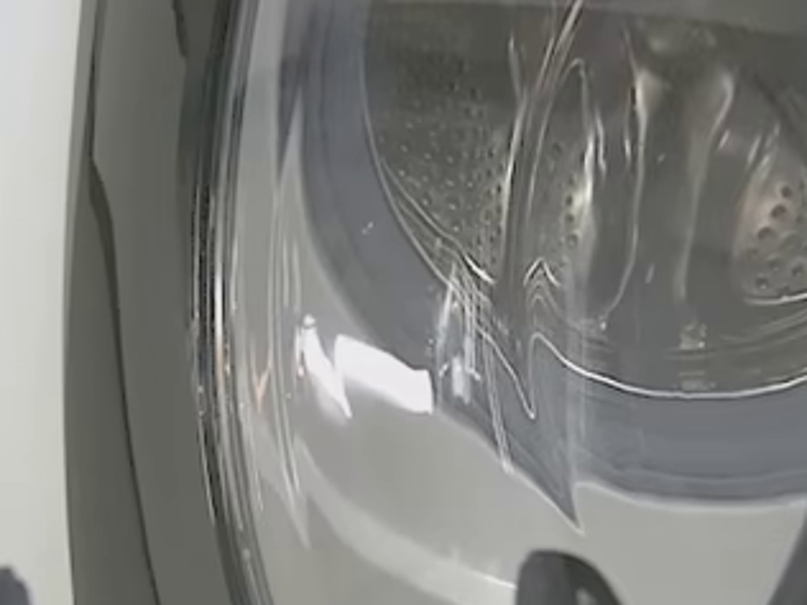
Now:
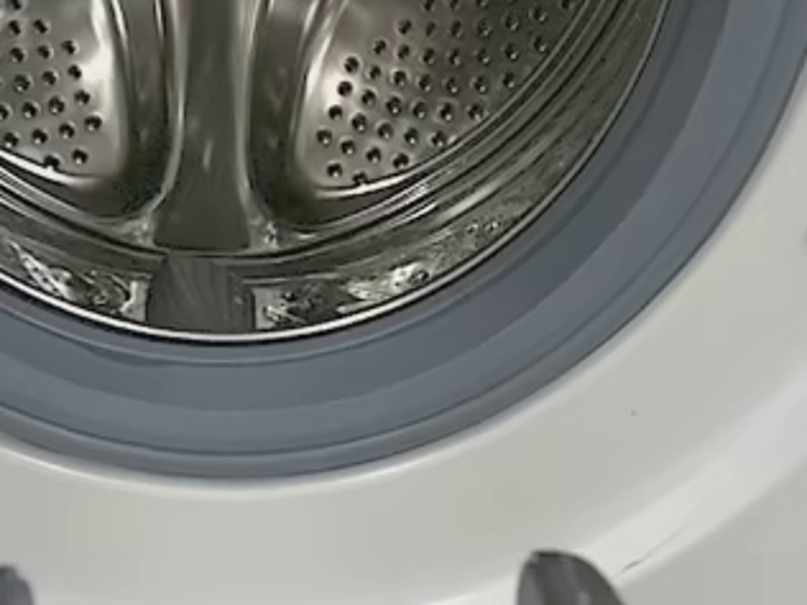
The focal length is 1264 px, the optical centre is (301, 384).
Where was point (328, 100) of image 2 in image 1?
[760, 223]
